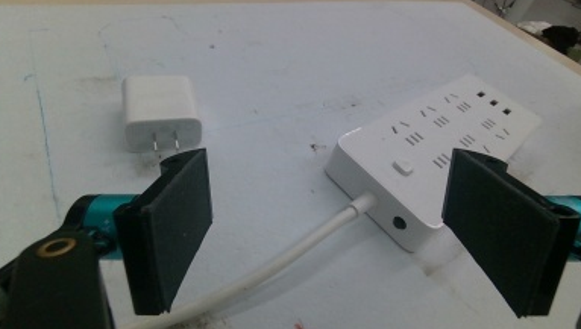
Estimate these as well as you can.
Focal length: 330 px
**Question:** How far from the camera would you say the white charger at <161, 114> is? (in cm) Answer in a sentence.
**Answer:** From the look of it, the white charger at <161, 114> is 20.8 centimetres from the camera.

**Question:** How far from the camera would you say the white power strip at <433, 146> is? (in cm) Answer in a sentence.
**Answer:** From the look of it, the white power strip at <433, 146> is 24.1 centimetres from the camera.

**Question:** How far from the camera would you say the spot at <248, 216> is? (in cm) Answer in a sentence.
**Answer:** From the look of it, the spot at <248, 216> is 20.5 centimetres from the camera.

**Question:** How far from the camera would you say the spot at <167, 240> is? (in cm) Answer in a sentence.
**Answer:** From the look of it, the spot at <167, 240> is 7.6 centimetres from the camera.

